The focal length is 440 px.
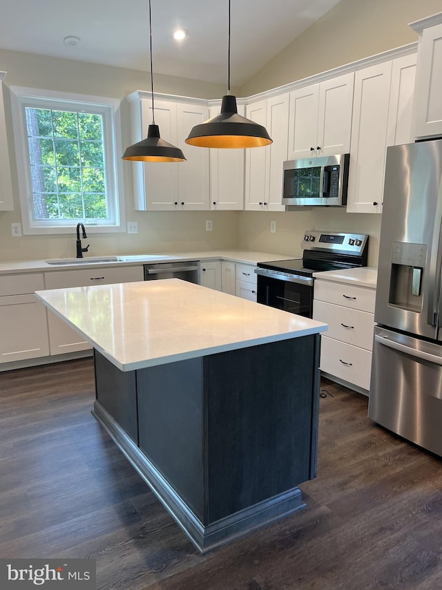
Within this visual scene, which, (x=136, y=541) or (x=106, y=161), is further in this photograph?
(x=106, y=161)

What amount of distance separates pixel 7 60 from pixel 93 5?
3.17 feet

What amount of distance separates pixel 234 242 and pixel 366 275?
7.71 feet

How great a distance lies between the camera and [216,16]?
3762 millimetres

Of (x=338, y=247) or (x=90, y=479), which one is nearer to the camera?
(x=90, y=479)

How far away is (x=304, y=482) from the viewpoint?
6.99 feet

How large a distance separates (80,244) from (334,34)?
2.97 m

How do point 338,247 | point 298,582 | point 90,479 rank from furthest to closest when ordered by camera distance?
1. point 338,247
2. point 90,479
3. point 298,582

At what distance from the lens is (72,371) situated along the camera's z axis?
3.78 meters

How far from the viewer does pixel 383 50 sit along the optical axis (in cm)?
340

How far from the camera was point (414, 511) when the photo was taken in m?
2.04

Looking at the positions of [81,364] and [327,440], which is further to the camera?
[81,364]

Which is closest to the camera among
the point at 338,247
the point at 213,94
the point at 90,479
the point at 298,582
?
the point at 298,582

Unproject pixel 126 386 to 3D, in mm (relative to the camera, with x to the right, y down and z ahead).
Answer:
(-517, 502, 2402)

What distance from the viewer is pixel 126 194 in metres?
4.51

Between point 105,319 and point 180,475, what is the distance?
0.78 meters

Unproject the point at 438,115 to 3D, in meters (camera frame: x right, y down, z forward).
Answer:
(1.19, -0.98, 2.39)

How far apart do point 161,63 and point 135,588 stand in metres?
4.36

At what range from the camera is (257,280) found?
401 centimetres

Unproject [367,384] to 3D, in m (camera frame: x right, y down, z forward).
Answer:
(1.03, 0.63, 3.07)

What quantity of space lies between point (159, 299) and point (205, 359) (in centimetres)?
88

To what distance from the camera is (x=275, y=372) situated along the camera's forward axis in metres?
1.86

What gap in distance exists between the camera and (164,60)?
4.31 meters
